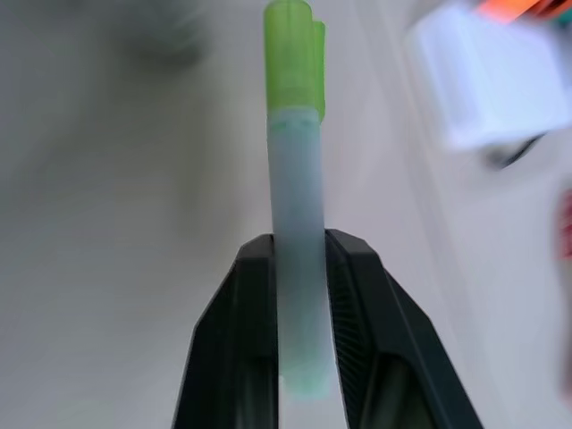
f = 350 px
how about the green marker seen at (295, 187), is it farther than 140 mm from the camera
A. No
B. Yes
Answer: A
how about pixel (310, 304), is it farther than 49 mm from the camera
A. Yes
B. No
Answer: A
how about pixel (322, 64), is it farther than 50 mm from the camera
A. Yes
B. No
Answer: A
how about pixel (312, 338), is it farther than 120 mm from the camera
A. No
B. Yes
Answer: A
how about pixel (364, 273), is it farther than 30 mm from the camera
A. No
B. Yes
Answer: B
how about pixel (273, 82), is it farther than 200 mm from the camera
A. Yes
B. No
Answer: B
